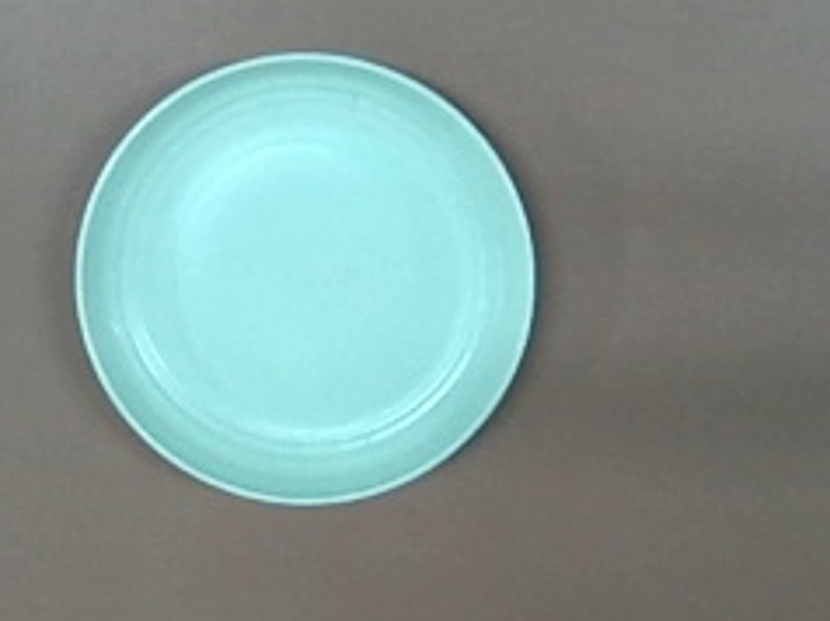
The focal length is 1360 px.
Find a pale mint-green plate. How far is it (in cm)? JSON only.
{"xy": [305, 245], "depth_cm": 60.4}
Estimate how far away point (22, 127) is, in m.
0.60
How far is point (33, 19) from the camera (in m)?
0.59
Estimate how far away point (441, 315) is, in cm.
60.9
